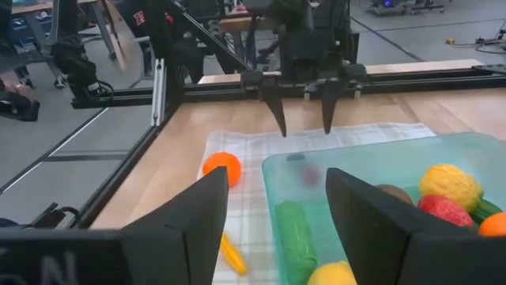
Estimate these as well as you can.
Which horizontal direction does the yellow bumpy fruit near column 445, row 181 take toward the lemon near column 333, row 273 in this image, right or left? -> Left.
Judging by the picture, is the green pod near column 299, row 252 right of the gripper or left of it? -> Right.
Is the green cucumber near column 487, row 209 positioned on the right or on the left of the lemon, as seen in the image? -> Right.
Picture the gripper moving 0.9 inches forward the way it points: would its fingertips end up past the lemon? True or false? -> False.
